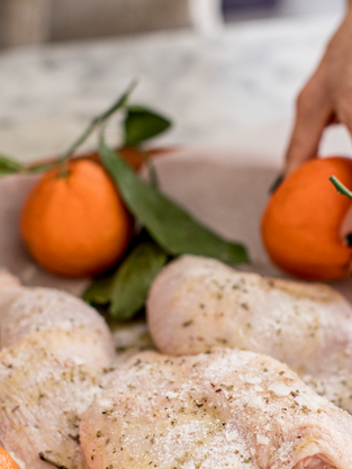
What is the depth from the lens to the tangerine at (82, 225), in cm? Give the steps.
Opposite edges: (78, 158), (78, 277)
Real size across the line of sight: about 6.3 cm
Apparent size = 277 - 158 = 119 px
Focal length: about 1480 px
Depth = focal length * real size / apparent size = 1480 * 6.3 / 119 = 78.4 cm
